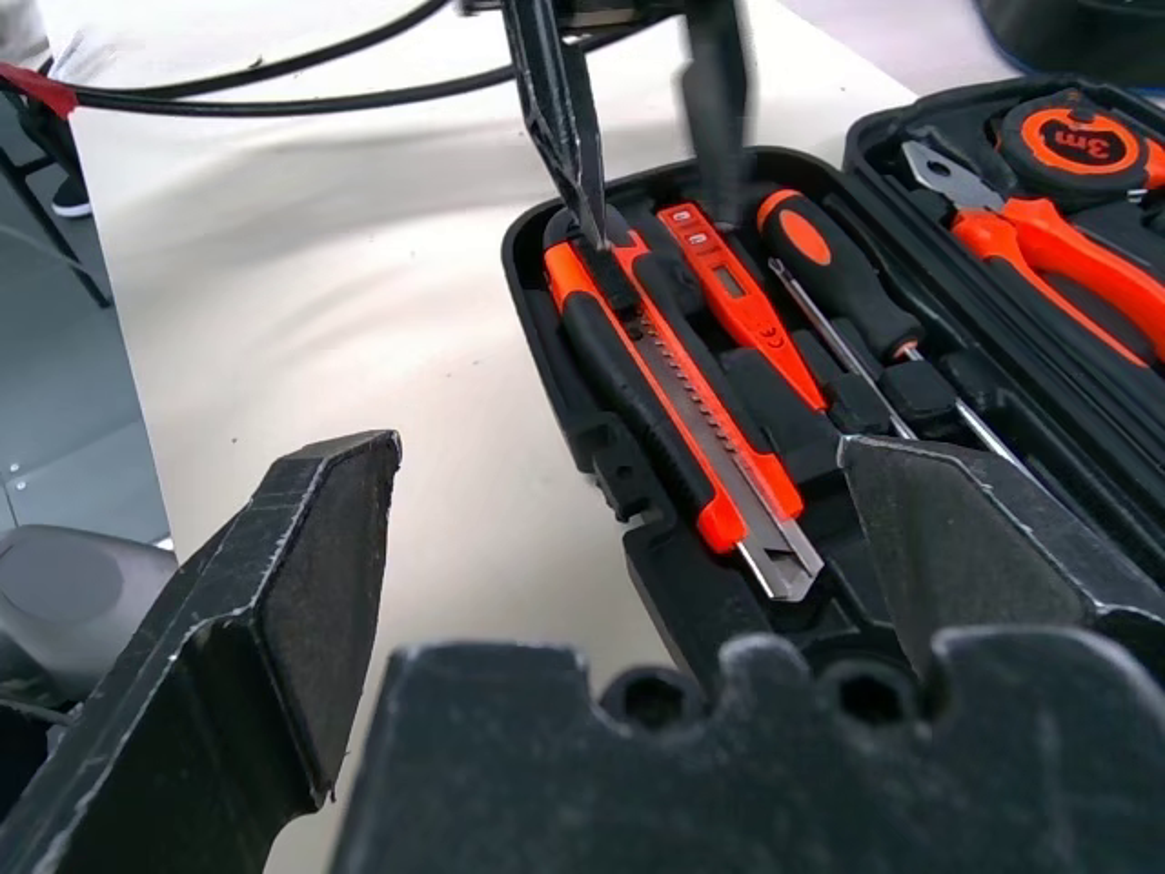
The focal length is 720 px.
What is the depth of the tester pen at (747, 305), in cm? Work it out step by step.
Actual size: about 1.8 cm
Opposite edges: (721, 321), (765, 295)
Apparent size = sqrt((765 - 721)^2 + (321 - 295)^2) = 51 px
Distance from the camera = focal length * actual size / apparent size = 720 * 1.8 / 51 = 25.4 cm
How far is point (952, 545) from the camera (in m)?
0.076
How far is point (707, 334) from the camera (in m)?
0.253
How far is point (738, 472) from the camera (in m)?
0.207
